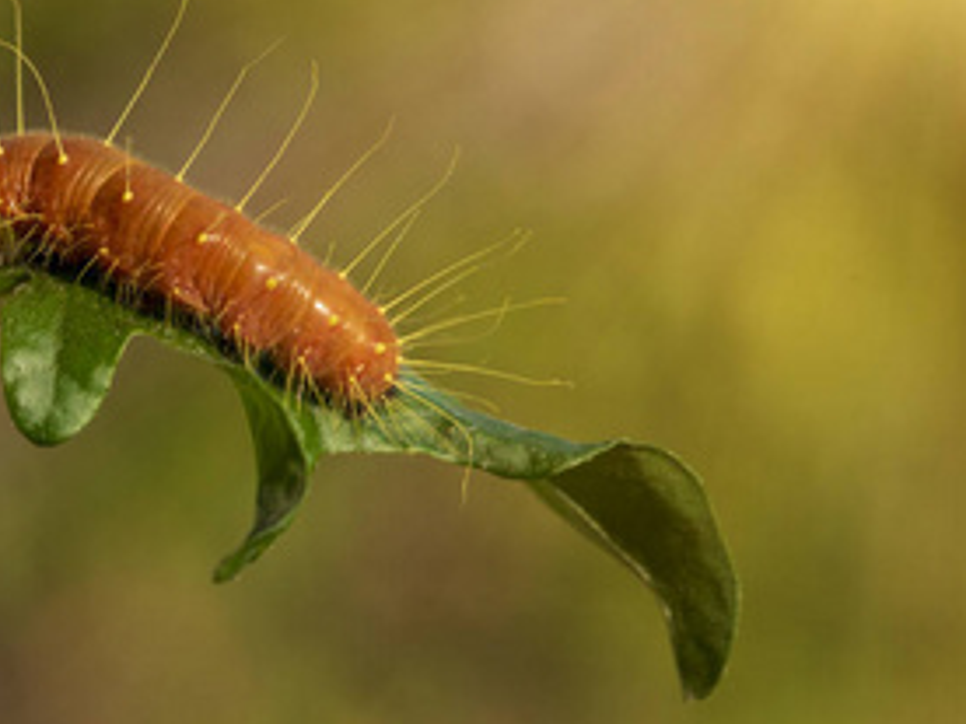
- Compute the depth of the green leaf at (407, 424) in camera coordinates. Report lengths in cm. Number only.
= 13.3
